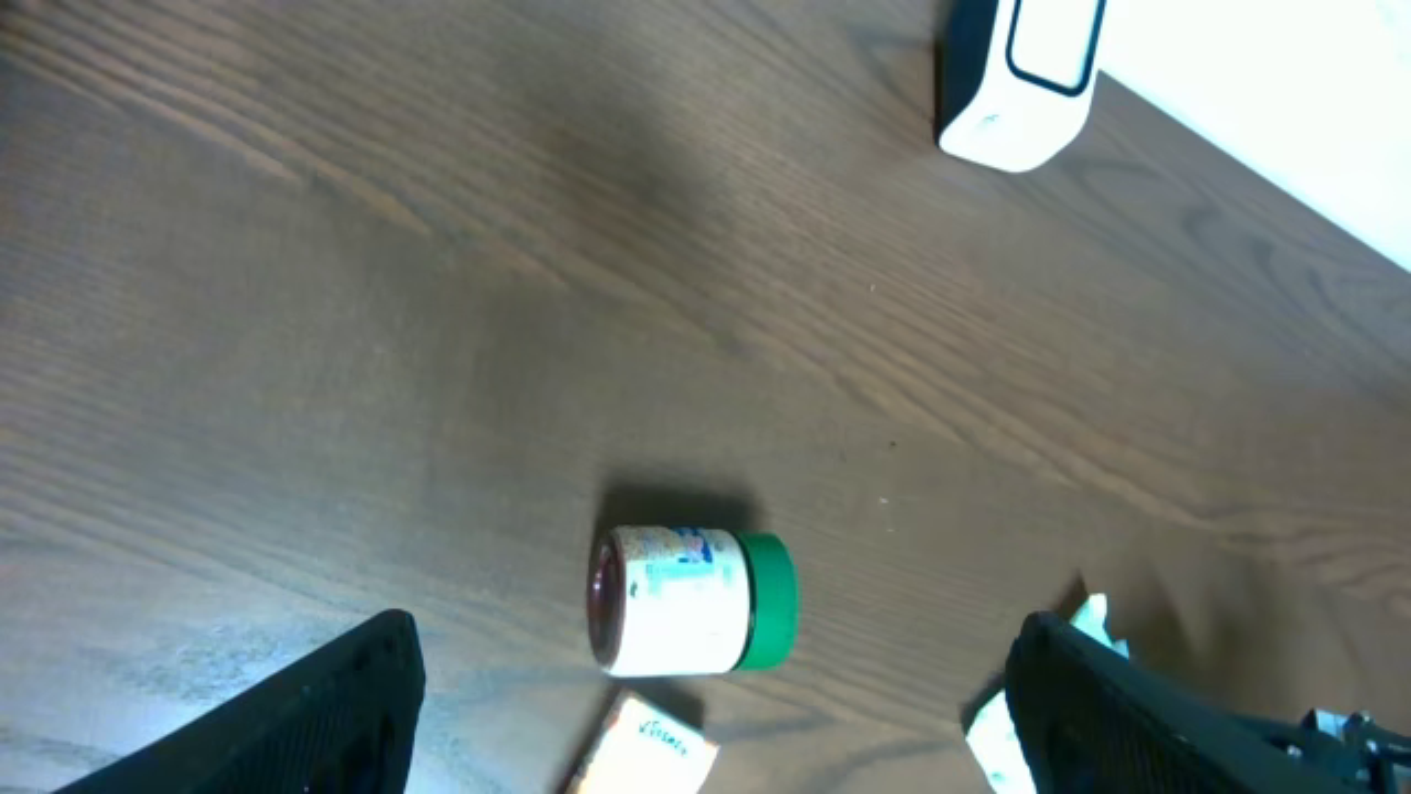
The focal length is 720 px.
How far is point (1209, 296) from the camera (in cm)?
59.5
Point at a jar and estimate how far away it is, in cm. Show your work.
Position in the image: (693, 587)
Opposite edges: (693, 528), (693, 673)
Span in the image = 673 - 528 = 145 px
Physical span ≈ 6.4 cm
Depth = focal length * physical span / span in the image = 720 * 6.4 / 145 = 31.8 cm
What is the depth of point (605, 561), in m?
0.33
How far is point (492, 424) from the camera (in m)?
0.35
